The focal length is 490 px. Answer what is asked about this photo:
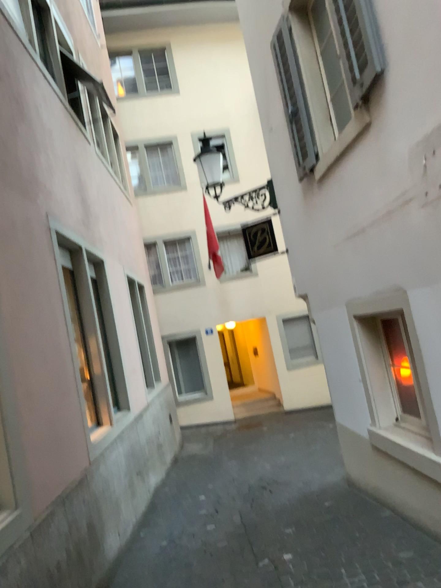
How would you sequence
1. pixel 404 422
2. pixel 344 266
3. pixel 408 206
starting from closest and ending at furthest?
pixel 408 206 < pixel 404 422 < pixel 344 266

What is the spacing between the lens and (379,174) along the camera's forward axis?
3.44m

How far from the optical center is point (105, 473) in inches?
183

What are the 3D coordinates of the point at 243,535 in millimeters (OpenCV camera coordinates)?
(214, 2203, 4375)

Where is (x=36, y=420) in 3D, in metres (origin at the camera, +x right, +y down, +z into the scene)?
(-1.26, 0.91, 3.39)

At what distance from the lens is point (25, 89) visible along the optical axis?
4617 millimetres

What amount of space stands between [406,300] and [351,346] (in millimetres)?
1274

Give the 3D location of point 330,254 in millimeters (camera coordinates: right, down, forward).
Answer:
(1093, -321, 4824)

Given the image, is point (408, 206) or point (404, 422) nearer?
point (408, 206)

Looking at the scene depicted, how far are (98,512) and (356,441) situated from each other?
2513mm

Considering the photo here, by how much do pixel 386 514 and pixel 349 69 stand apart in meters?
3.58

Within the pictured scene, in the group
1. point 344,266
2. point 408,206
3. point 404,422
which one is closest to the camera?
point 408,206

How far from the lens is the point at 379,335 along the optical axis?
14.4ft

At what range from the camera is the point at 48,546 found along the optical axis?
309cm

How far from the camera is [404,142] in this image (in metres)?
3.02

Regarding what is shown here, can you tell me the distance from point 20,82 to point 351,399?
4.35 metres

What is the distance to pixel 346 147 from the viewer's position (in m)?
3.94

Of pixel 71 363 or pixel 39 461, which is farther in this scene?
pixel 71 363

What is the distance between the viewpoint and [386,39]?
119 inches

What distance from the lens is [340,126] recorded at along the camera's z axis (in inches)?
176

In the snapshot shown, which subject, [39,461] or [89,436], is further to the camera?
[89,436]

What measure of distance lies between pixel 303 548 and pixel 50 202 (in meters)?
3.74

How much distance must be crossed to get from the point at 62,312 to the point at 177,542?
2353 mm
